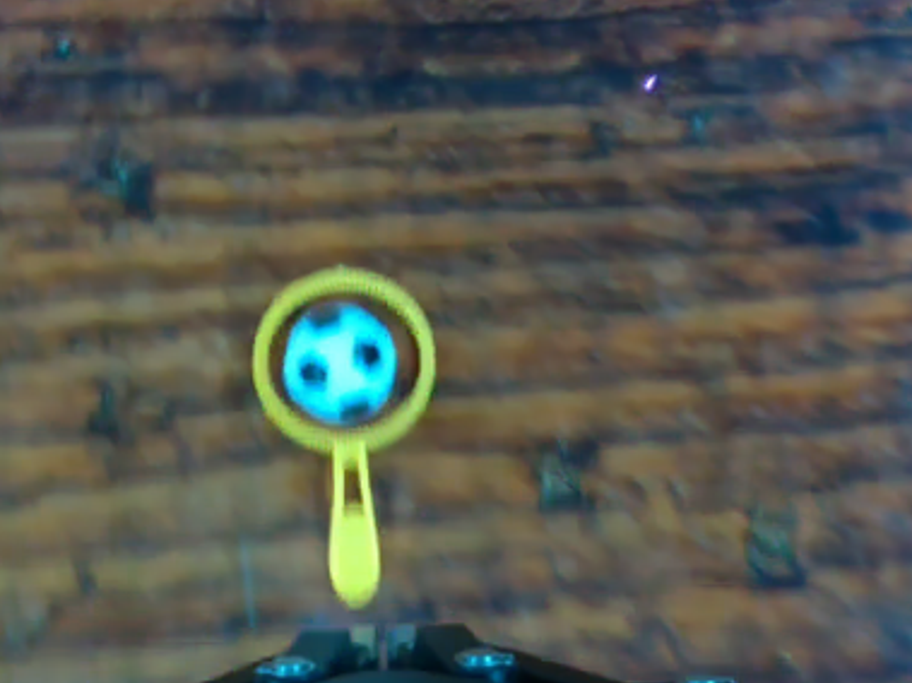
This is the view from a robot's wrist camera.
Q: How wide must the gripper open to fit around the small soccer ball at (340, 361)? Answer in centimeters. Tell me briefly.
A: The real-world width of the small soccer ball at (340, 361) is close to 3.5 cm.
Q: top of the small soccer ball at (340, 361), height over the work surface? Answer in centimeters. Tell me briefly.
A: The top of the small soccer ball at (340, 361) is 3.4 cm above the work surface.
